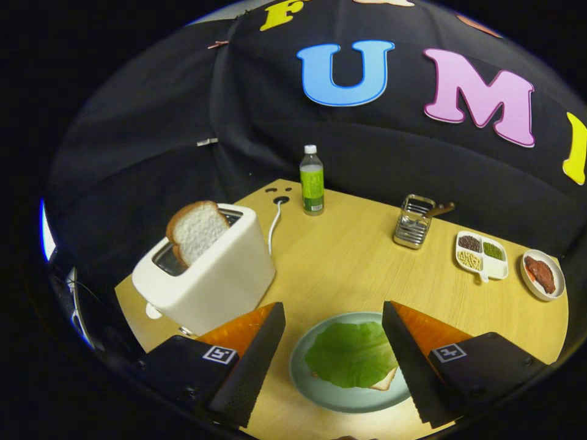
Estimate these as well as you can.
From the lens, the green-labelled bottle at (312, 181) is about 19.5 inches away.
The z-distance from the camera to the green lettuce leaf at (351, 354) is 7.7 inches.
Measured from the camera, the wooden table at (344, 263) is 15.1 inches away.
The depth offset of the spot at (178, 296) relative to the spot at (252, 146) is -26.5 inches.
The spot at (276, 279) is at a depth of 14.3 inches.
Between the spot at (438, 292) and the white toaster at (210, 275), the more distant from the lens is the spot at (438, 292).
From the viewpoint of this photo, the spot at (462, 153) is 14.8 inches away.
